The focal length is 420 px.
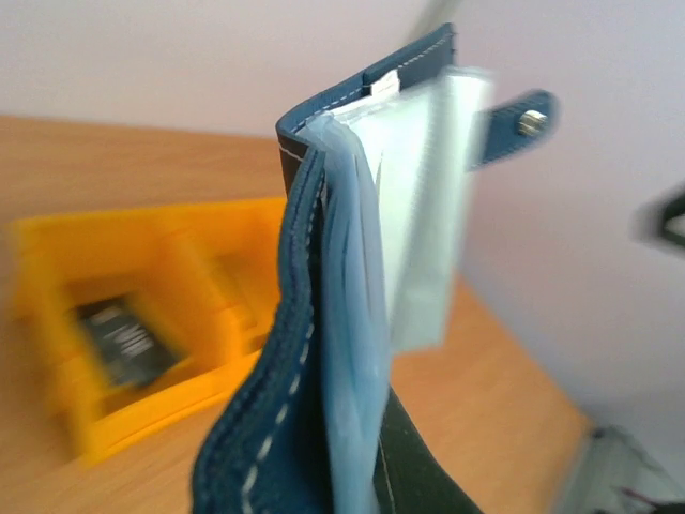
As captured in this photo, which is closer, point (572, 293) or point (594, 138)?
point (594, 138)

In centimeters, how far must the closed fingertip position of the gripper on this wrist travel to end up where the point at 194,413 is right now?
29.2

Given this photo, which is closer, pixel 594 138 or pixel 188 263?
pixel 188 263

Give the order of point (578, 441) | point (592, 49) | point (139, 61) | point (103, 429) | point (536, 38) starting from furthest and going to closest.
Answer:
point (536, 38) → point (592, 49) → point (578, 441) → point (139, 61) → point (103, 429)

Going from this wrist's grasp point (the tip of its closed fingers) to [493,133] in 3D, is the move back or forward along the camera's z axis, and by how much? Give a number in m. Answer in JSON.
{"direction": "forward", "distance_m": 0.052}

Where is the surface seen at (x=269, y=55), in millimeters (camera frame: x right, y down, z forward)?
(-105, -299, 627)

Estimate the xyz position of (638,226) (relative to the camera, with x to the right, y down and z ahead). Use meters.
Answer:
(0.453, -0.041, 0.628)

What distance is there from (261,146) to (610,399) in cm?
70.4

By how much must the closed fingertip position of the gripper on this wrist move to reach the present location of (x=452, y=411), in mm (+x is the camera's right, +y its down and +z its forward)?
(133, 152, 397)

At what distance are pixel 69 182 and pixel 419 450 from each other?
1.609ft

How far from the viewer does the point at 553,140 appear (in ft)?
2.274

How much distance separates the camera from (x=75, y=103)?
0.519m

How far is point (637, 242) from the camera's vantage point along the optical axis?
2.070 ft

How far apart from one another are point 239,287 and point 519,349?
0.456m

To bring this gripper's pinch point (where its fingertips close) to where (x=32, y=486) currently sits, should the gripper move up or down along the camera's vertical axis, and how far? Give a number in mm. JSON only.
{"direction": "down", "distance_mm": 114}

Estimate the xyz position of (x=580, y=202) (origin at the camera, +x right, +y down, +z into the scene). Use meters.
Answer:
(0.392, -0.083, 0.676)

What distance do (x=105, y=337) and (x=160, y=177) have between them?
236 mm

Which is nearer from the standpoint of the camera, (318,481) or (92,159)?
(318,481)

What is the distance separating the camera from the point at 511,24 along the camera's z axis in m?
0.715

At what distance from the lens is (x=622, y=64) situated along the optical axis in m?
0.618

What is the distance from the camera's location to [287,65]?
2.172 ft

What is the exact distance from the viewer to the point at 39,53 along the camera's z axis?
1.496ft

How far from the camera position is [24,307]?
332 mm

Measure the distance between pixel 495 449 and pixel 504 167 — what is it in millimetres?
481

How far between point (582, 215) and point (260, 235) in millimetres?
523

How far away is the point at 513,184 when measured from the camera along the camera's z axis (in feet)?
2.445

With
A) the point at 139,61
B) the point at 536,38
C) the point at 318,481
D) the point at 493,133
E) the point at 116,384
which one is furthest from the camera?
the point at 536,38
